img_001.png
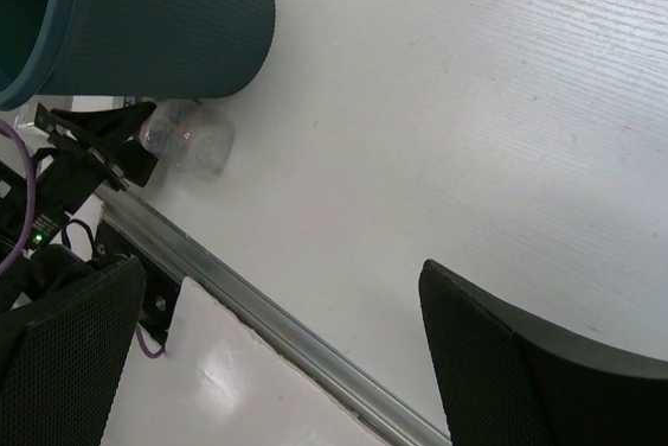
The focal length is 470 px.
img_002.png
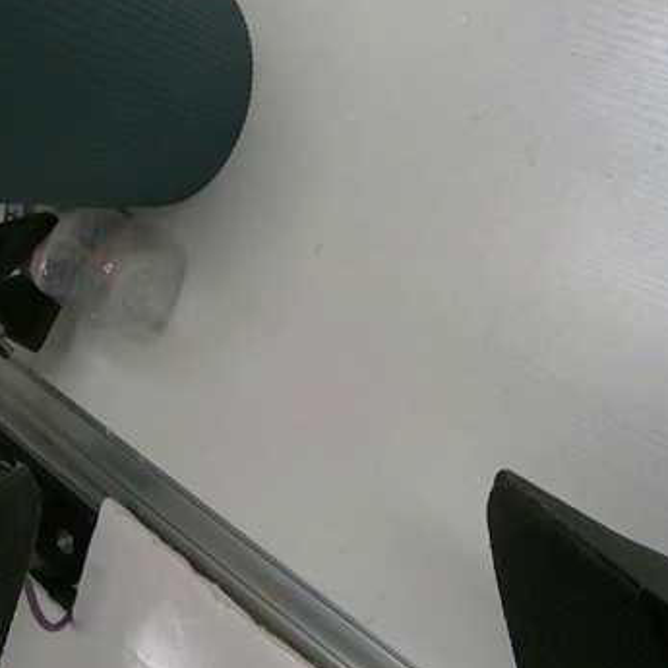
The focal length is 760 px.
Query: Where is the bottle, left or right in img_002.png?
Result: left
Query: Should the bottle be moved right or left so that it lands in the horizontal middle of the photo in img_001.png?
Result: right
